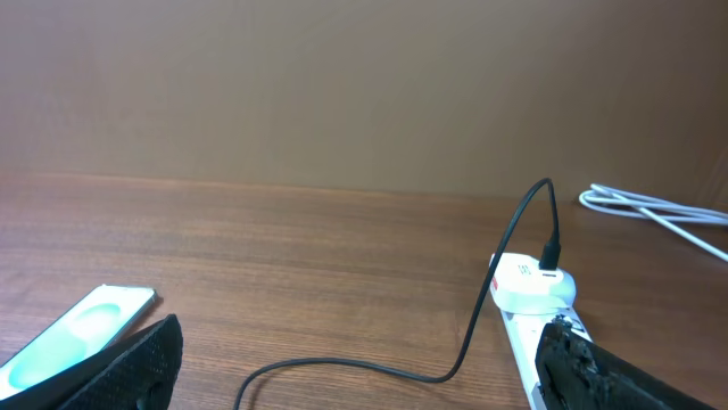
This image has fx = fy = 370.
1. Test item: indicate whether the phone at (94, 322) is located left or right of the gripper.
Left
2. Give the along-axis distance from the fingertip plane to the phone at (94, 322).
18.7 cm
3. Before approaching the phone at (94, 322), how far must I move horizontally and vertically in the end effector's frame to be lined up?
Left by 24.6 cm; down by 16.8 cm
